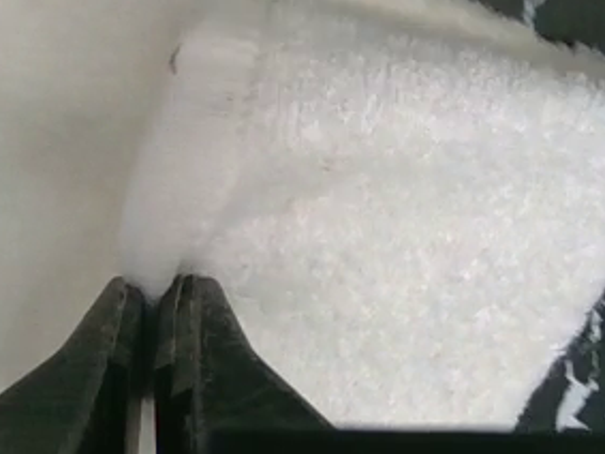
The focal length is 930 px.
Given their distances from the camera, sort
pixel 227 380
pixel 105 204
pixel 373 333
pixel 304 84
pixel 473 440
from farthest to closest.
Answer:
pixel 105 204
pixel 373 333
pixel 304 84
pixel 227 380
pixel 473 440

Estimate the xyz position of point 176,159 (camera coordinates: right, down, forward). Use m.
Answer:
(-0.021, -0.011, 0.151)

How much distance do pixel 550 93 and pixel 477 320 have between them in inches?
1.76

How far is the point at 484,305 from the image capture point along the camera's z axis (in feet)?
0.574

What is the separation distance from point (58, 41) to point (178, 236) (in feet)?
0.190

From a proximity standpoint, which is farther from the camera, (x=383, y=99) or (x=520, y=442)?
(x=383, y=99)

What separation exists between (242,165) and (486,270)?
0.050 metres

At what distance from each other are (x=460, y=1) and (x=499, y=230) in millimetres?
43

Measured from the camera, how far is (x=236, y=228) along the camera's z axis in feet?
0.515

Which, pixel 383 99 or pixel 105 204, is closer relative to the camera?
pixel 383 99

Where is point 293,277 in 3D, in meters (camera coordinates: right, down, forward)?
(-0.002, 0.009, 0.165)

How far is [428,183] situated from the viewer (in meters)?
0.161

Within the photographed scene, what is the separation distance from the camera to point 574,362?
0.812ft

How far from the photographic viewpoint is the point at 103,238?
207mm

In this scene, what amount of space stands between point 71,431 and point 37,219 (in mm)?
128

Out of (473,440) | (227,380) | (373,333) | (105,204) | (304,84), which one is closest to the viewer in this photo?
(473,440)

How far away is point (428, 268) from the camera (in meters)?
0.169

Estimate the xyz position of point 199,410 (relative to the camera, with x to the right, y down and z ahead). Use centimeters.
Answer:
(-1.0, 1.7, 8.9)

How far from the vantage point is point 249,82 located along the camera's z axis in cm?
14.9

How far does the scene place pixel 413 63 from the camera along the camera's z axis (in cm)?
15.2

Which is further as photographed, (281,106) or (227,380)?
(281,106)

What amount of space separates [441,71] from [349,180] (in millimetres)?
23

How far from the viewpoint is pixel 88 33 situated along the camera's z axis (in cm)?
18.6
